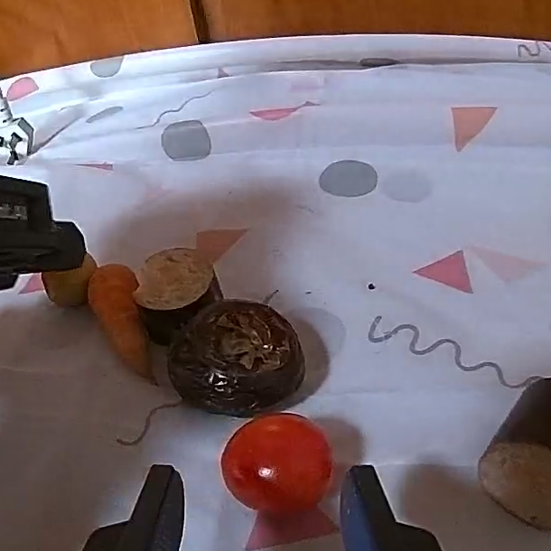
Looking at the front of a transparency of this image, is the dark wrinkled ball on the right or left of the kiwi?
Right.
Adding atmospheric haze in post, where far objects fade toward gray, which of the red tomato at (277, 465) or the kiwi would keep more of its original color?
The red tomato.
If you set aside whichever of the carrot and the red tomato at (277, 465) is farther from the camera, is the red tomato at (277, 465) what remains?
Yes.
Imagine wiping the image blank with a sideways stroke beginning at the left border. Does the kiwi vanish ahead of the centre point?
Yes.
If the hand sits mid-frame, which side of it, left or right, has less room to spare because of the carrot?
Left.
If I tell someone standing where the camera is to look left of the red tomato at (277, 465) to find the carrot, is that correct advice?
Yes.
